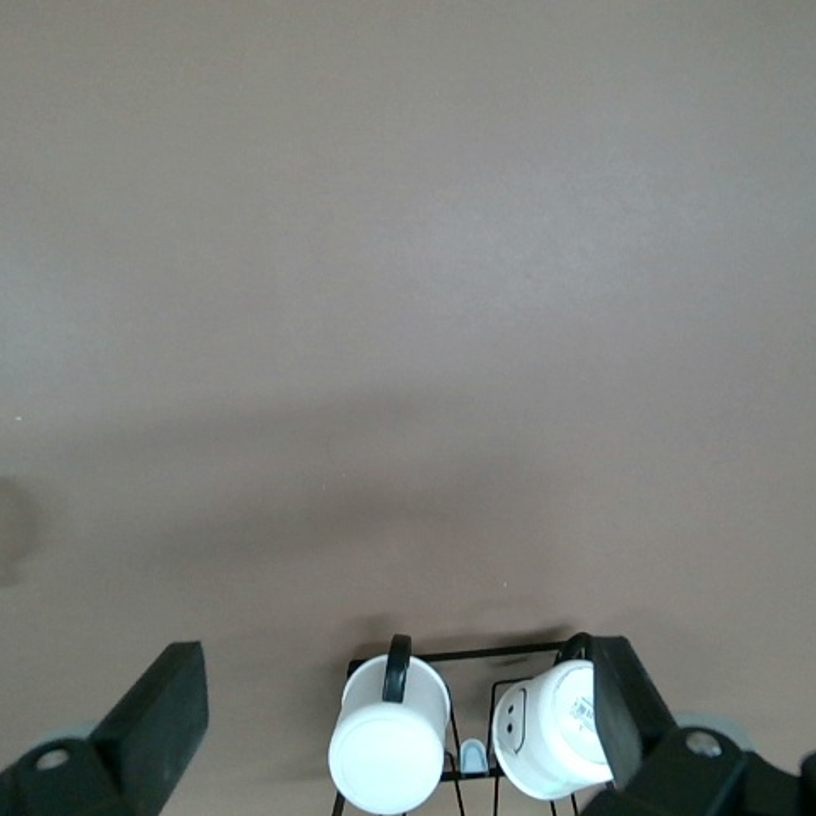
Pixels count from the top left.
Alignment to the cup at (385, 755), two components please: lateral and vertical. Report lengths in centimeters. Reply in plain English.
I'd say 3.1 centimeters left and 23.3 centimeters down.
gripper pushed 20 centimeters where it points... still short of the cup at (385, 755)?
yes
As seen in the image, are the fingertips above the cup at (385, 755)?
Yes.
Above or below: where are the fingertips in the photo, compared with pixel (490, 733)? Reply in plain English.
In the photo, the fingertips are above pixel (490, 733).
